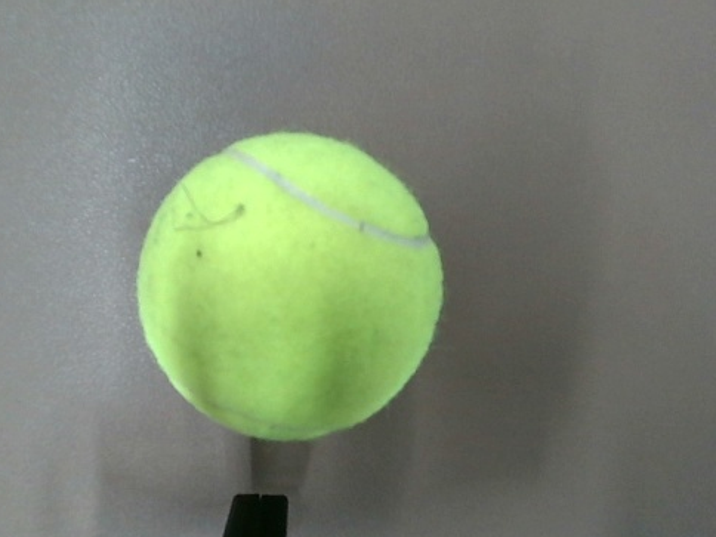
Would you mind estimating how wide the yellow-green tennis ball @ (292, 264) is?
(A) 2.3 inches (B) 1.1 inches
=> (A)
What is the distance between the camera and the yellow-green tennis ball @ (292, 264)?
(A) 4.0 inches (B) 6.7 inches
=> (A)
